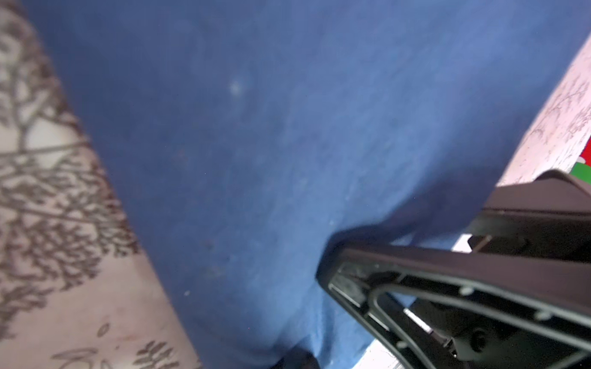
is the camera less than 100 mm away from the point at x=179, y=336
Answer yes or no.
Yes.
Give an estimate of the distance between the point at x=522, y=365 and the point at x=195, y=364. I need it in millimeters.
91 mm.
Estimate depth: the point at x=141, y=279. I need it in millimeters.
59 mm.
